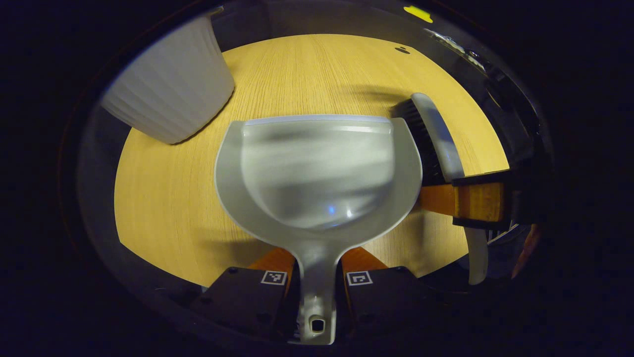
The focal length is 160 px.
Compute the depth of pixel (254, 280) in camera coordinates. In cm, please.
7.1 centimeters.

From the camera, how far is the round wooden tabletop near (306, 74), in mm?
224 millimeters.

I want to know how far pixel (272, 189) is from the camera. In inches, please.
6.9 inches.

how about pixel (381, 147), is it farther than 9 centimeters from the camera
Yes.

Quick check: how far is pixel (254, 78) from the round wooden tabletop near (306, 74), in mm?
99 millimeters.

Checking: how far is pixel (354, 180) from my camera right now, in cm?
17.6 centimeters.

